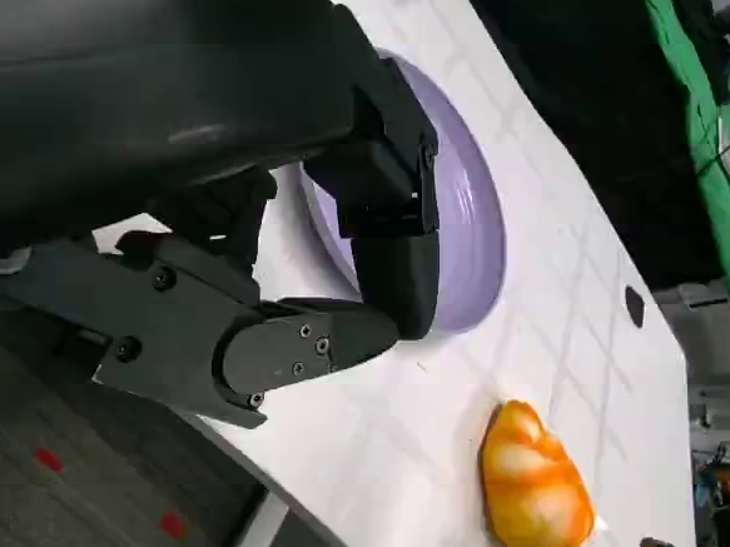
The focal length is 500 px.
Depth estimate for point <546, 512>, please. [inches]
12.1 inches.
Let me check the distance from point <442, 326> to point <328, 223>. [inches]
4.1 inches.
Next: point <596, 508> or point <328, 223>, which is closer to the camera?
Point <328, 223>.
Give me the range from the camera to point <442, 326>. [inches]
12.6 inches.
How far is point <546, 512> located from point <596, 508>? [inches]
7.1 inches.
